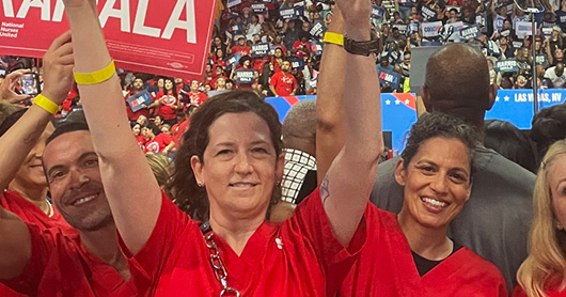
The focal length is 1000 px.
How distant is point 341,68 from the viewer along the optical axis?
2.76 m

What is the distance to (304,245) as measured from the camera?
8.41ft

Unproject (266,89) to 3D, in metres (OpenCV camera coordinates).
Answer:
(-0.25, -0.92, 15.51)

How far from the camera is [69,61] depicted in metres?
2.82

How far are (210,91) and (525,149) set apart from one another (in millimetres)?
11262

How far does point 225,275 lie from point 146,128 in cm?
1037

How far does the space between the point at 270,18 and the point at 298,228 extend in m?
16.8

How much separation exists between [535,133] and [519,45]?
1209 cm

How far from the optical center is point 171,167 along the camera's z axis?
3.69m

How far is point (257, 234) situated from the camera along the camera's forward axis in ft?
8.40

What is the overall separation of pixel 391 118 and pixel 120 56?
31.3 ft

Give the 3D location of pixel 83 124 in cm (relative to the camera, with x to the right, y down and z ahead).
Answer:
(-56, -7, 287)

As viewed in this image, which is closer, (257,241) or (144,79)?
(257,241)

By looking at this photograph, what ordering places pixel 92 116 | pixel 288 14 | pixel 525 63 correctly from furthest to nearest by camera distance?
1. pixel 288 14
2. pixel 525 63
3. pixel 92 116

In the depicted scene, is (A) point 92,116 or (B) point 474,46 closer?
(A) point 92,116

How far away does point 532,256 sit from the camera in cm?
260

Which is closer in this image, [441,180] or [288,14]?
[441,180]

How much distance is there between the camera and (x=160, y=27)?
3205 mm

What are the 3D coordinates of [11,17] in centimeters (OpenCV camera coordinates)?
(-85, -41, 319)

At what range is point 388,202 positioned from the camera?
3.23 metres

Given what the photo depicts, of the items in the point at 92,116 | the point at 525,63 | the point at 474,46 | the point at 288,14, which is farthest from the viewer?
the point at 288,14

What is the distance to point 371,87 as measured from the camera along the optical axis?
2.47 metres

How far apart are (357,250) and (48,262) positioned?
2.73 feet
